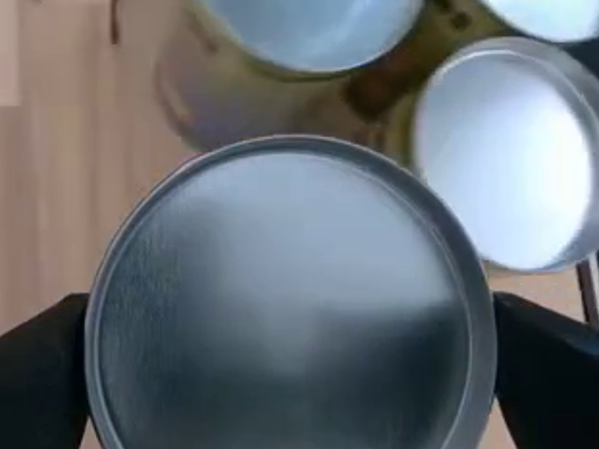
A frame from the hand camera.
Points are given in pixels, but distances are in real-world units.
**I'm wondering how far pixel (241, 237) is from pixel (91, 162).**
210 mm.

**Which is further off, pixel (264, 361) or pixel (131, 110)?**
Pixel (131, 110).

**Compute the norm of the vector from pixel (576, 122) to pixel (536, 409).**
117 mm.

